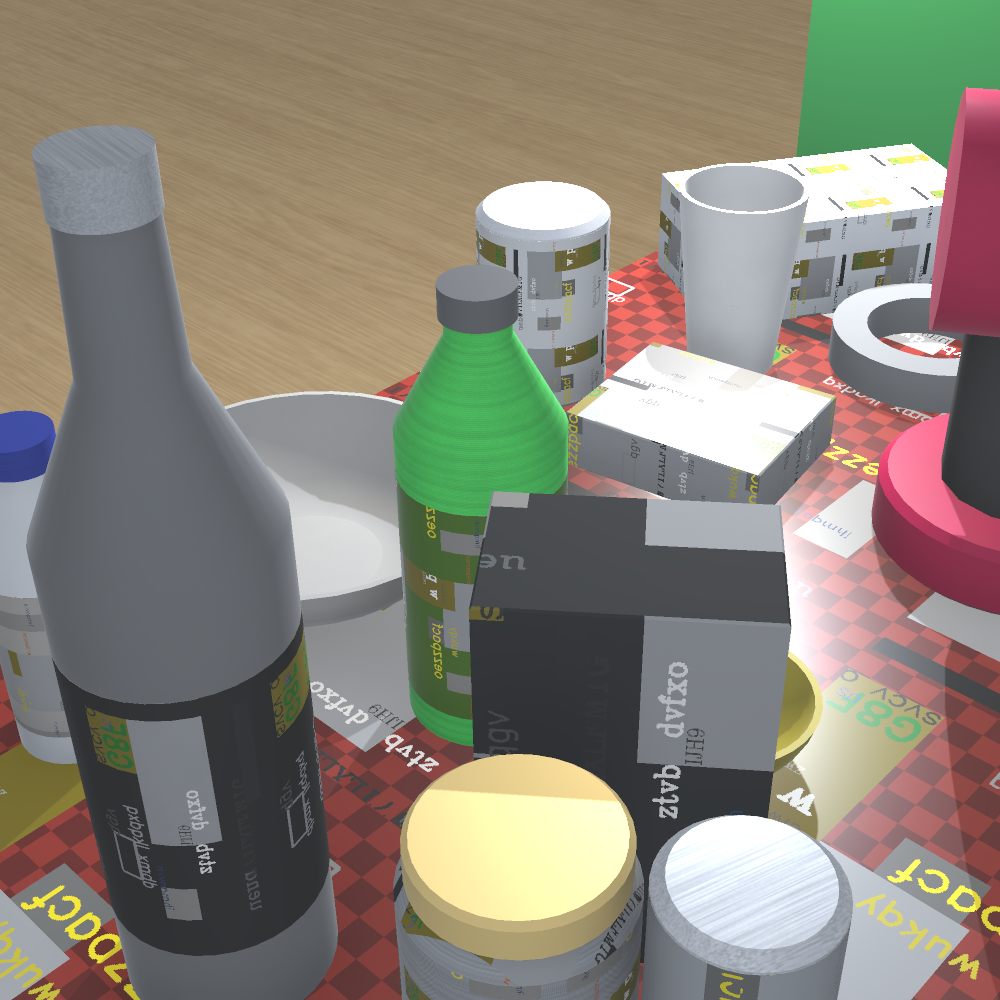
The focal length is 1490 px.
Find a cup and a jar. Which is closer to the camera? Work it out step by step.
Cup: at (739, 259), depth ≈ 81.9 cm
Jar: at (518, 886), depth ≈ 39.1 cm
Comparison: 39.1 < 81.9
Answer: jar
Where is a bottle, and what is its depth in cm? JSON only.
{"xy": [453, 471], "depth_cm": 54.5}
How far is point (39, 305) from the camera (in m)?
2.724
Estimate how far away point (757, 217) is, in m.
0.802
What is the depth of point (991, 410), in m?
0.670
